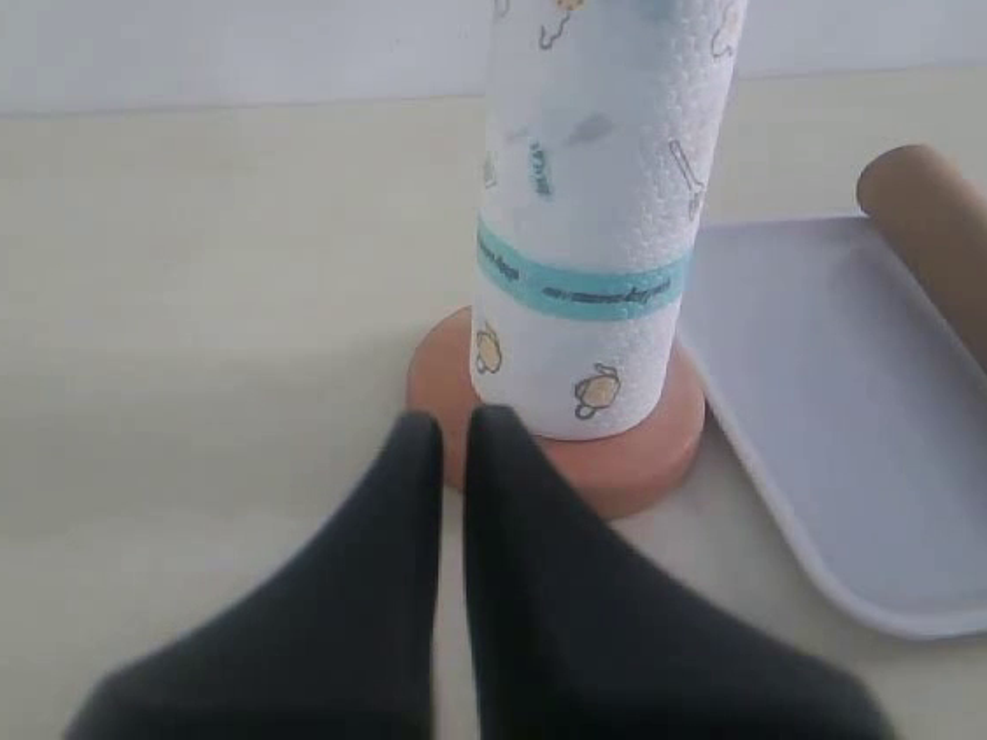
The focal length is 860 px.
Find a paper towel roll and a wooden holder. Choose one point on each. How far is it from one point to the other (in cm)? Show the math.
Paper towel roll: at (616, 163), depth ≈ 25.8 cm
Wooden holder: at (661, 453), depth ≈ 35.2 cm
Gap across the image ≈ 11.1 cm
Depth gap = 35.2 - 25.8 = 9.4 cm
Total distance = sqrt(gap across the image^2 + depth gap^2) = sqrt(11.1^2 + 9.4^2) = 14.5 cm
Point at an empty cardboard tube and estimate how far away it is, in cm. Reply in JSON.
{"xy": [958, 241], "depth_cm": 41.2}
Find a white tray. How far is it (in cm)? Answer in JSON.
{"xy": [842, 426], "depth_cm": 38.6}
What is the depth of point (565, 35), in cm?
23.9
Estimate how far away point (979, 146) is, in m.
0.626
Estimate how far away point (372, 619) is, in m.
0.066
